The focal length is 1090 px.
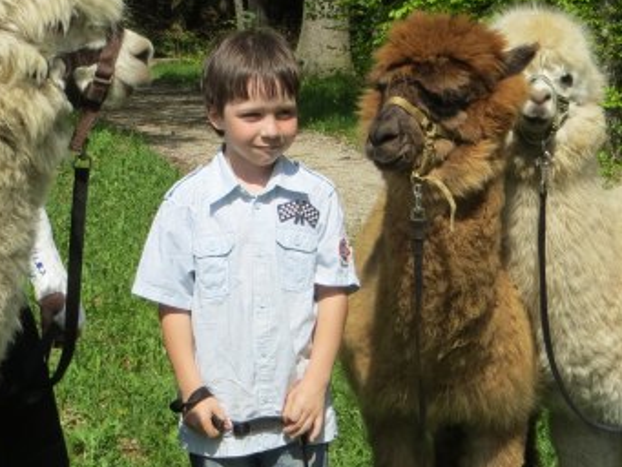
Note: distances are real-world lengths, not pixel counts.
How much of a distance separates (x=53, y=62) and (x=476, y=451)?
6.71ft

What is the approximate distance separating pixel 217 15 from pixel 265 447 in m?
31.1

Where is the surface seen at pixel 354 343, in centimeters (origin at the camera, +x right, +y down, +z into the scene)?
(15, 37, 373)

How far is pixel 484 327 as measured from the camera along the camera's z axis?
3.41 meters

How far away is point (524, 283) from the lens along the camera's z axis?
12.1 ft

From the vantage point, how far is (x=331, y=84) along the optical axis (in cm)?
1736

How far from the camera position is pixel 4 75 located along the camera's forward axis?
2161mm

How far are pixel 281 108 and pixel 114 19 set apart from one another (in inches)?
21.3

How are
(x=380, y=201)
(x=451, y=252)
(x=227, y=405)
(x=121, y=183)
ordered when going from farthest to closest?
(x=121, y=183)
(x=380, y=201)
(x=451, y=252)
(x=227, y=405)

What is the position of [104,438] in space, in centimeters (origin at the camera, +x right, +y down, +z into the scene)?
(-86, 86, 455)

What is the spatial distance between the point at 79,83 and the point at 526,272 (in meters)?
1.89

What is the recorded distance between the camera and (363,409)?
3.66 metres

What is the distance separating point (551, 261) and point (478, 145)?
629 mm

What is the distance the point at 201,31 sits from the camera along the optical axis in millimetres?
33091

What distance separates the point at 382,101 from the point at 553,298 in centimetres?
90

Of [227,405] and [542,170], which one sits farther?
[542,170]

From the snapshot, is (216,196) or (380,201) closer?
(216,196)

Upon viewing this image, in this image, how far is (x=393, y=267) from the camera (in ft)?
10.9

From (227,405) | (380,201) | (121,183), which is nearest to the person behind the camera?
(227,405)

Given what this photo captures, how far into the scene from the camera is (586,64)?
12.2 feet

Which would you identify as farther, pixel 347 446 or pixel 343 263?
pixel 347 446

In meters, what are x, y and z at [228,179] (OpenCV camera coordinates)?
(-0.21, -0.14, 2.76)

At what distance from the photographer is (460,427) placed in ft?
12.4
